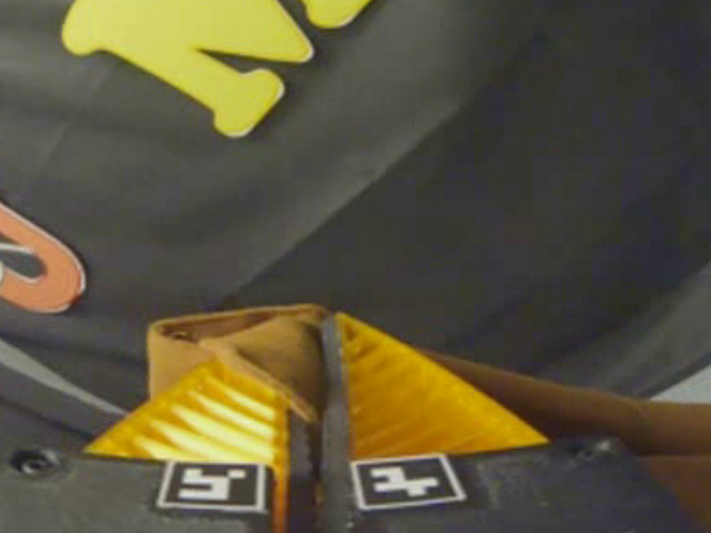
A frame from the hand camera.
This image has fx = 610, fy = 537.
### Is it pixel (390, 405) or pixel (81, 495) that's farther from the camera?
Pixel (390, 405) is deeper.

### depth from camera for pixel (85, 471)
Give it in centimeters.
Pixel (85, 471) sits about 8.1 centimetres away.

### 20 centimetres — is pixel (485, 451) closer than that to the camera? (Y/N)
Y.

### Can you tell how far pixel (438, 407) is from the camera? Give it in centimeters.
11.5 centimetres from the camera.

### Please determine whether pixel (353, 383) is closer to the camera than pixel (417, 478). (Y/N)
N.

